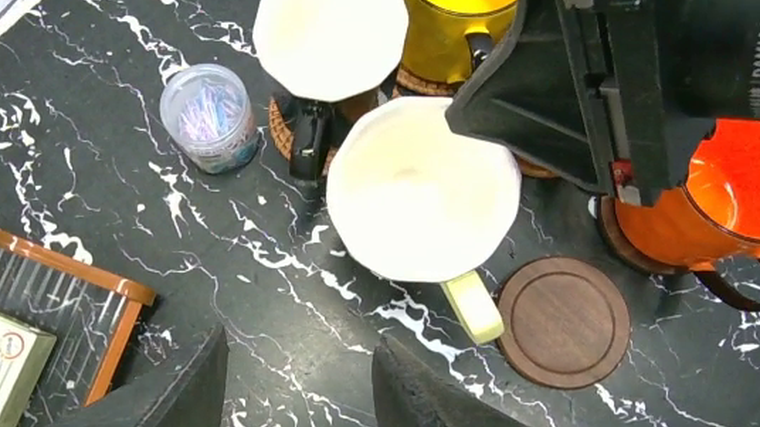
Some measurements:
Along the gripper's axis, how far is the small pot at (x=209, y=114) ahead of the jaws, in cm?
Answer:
23.4cm from the fingertips.
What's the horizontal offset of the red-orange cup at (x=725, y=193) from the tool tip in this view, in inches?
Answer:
11.3in right to line up with the red-orange cup at (x=725, y=193).
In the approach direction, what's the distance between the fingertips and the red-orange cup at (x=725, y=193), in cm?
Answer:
Looks like 20.2cm.
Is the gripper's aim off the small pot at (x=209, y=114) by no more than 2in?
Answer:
no
